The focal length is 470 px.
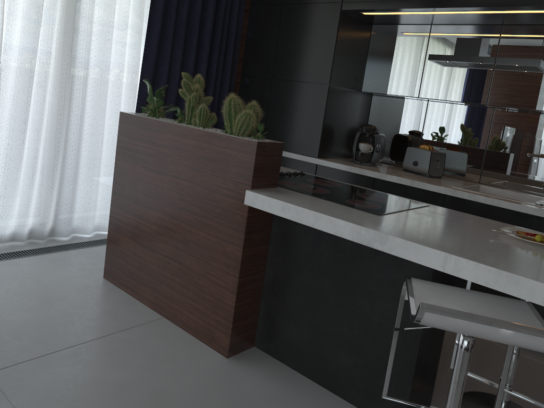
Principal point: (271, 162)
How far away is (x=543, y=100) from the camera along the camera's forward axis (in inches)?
119

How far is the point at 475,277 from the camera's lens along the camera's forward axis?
1.36m

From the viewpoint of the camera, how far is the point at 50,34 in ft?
9.58

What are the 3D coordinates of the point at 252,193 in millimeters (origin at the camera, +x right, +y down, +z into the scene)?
(-79, 128, 1913)

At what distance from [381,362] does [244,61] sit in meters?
2.89

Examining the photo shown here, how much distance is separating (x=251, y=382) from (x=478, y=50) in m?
2.65

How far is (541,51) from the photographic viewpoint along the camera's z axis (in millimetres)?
3029

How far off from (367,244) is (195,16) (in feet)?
8.78

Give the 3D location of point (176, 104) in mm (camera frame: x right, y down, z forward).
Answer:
(-763, -462, 3753)

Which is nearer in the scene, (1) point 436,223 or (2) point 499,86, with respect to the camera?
(1) point 436,223

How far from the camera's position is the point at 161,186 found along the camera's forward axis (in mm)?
2349

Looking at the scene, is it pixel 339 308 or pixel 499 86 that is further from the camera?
pixel 499 86

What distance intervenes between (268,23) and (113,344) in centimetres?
276

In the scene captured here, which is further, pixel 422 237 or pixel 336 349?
pixel 336 349

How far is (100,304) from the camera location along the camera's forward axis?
93.9 inches

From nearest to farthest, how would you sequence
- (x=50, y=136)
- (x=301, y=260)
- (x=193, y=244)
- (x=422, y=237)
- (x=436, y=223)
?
(x=422, y=237) < (x=436, y=223) < (x=301, y=260) < (x=193, y=244) < (x=50, y=136)

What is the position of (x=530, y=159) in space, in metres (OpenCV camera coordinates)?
(1.79, -0.02, 3.25)

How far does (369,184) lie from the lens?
3.30 m

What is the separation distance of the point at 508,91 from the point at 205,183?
7.29ft

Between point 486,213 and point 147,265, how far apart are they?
6.47 feet

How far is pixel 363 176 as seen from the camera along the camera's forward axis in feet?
10.9

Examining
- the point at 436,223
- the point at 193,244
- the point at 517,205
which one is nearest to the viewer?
the point at 436,223

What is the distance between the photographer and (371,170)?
10.8 feet
